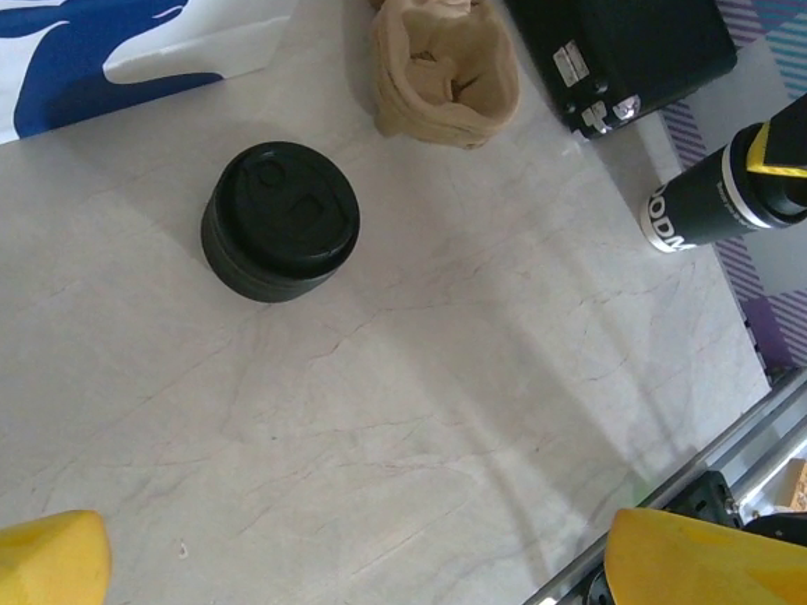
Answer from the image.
(1) Are the gripper's fingertips right or left of the lid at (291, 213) from this viewpoint?
Solution: Right
(2) Where the bag at (7, 69) currently is, that's where the lid at (291, 213) should go; what's the move in the camera's left/right, up/down and forward/back directions? A rough figure will do.
Solution: 13 centimetres left, then 6 centimetres up, then 6 centimetres back
